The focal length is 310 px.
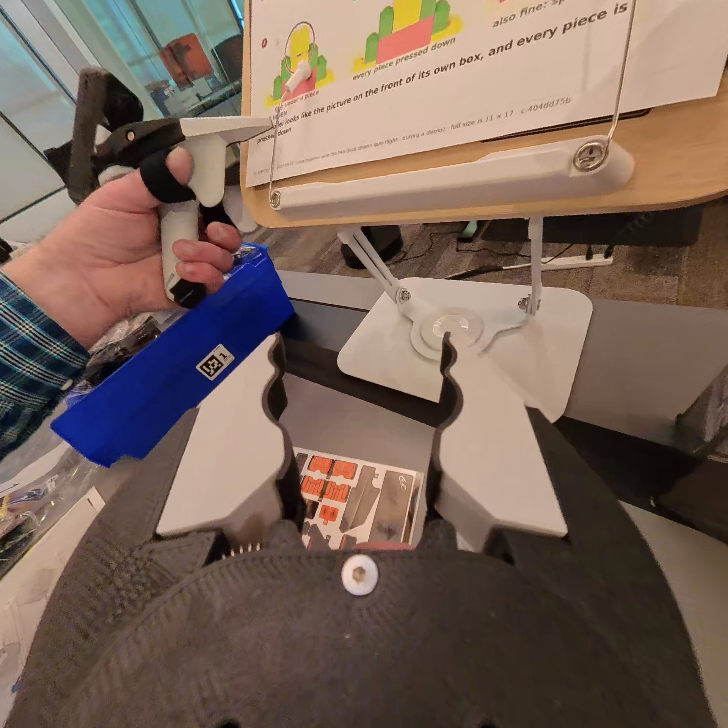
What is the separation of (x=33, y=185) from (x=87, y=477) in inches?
199.22

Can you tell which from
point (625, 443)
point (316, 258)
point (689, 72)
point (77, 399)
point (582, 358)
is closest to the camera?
point (689, 72)

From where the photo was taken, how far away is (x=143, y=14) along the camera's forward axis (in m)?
3.78

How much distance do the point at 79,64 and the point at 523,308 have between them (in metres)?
5.53

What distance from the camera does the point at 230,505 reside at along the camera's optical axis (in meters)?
0.06

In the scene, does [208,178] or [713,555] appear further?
[208,178]

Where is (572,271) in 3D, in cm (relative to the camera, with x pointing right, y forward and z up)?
(86.0, 126.0, 38.3)

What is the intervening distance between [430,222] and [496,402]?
132mm

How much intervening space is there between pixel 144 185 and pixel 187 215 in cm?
3.4

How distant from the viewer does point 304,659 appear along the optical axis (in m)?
0.04

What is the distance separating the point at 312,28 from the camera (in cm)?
20.8

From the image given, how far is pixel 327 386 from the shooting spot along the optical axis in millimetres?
336

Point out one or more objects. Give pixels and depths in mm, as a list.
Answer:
- blue bin [169, 378]: 340 mm
- sticker sheet [354, 496]: 249 mm

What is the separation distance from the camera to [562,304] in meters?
0.30

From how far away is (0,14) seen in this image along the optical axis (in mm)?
3059

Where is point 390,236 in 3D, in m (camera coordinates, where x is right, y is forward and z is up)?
(0.156, 1.783, 0.745)

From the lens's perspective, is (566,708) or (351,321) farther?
(351,321)

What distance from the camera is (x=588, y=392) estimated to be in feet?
0.79
